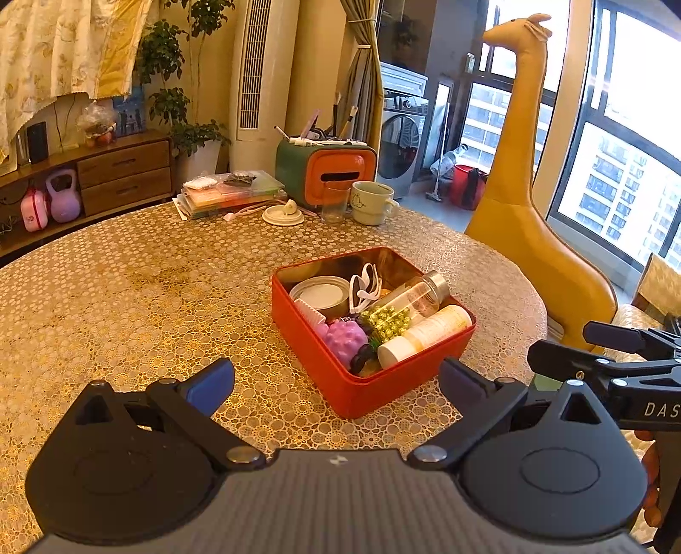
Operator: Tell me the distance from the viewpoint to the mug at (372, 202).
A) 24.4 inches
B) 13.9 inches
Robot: A)
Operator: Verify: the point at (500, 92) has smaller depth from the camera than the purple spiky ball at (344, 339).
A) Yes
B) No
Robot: B)
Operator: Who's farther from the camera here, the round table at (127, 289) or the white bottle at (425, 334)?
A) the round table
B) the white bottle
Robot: A)
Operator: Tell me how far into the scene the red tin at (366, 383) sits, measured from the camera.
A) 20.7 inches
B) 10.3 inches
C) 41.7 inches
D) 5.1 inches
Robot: B)
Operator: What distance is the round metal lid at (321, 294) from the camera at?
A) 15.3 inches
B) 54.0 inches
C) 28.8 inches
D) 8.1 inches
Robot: A)
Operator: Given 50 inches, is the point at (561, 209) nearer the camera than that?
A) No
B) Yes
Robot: A)
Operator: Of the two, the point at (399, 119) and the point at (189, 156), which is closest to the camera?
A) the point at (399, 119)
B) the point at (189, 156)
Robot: B)
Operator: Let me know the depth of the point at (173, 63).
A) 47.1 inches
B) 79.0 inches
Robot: A)
